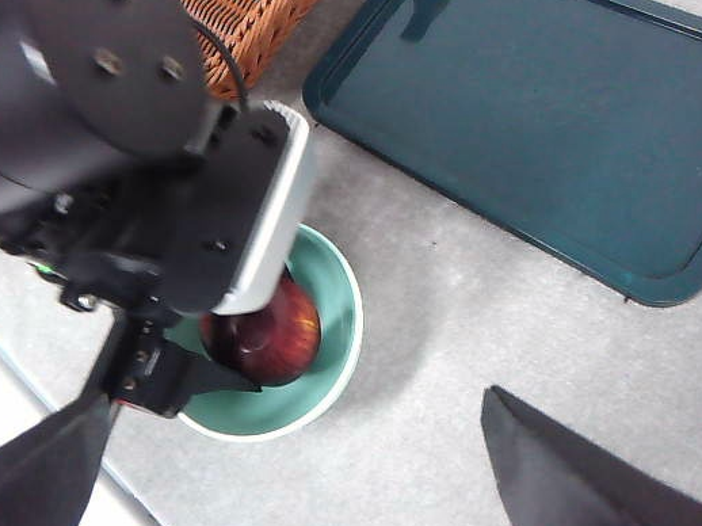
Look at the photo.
Query: How far do I need to slide sideways to line up with the dark green tray near (529, 115)? Measure in cm. Tell me briefly.
Result: From here, 14 centimetres to the right.
Query: So is the bowl near (328, 284) closer to the fingertips, or the plum near (264, 334)? Answer in a sentence.
Result: Closest is the plum.
Query: What's the along-axis gap between the gripper tips and the dark green tray near (529, 115)? Measure in cm. Tell me briefly.
Result: 27 centimetres or so.
